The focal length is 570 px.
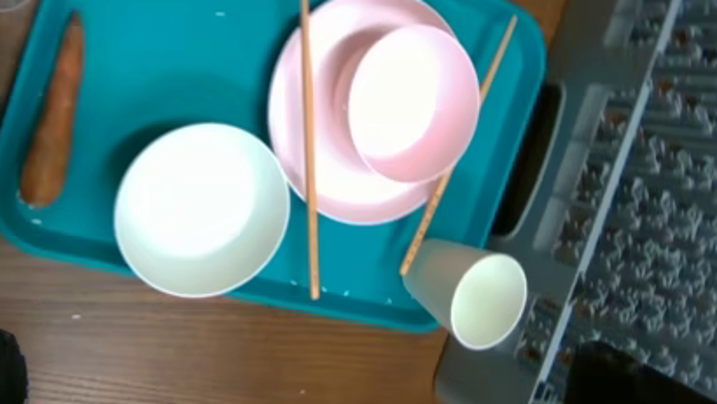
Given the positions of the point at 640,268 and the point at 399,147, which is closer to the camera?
the point at 399,147

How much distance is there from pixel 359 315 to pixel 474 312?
0.314 ft

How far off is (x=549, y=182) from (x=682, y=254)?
25.6 cm

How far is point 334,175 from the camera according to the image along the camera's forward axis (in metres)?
0.461

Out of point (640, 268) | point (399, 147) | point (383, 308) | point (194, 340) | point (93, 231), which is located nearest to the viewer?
point (93, 231)

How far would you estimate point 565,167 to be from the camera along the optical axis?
20.54 inches

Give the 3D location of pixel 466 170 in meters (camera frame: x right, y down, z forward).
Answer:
(0.097, -0.030, 0.535)

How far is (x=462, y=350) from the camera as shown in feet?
1.846

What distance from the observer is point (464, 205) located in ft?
1.780

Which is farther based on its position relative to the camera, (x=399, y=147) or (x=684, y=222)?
(x=684, y=222)

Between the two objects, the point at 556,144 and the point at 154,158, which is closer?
the point at 154,158

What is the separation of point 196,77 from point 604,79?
351 millimetres

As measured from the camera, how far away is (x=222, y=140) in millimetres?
377

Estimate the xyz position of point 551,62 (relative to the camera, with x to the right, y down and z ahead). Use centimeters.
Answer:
(18.3, -13.4, 55.5)

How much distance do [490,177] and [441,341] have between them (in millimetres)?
166

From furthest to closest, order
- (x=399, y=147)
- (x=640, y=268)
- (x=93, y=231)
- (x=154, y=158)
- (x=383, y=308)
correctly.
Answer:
(x=640, y=268) → (x=383, y=308) → (x=399, y=147) → (x=93, y=231) → (x=154, y=158)

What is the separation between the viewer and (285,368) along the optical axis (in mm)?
491

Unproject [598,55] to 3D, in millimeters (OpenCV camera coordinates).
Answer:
(212, -132, 520)

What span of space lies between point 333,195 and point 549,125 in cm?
22.2

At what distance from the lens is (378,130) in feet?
1.546

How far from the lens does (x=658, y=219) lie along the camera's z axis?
64.5cm

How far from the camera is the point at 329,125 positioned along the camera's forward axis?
1.472ft

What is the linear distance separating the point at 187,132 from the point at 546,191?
330 mm
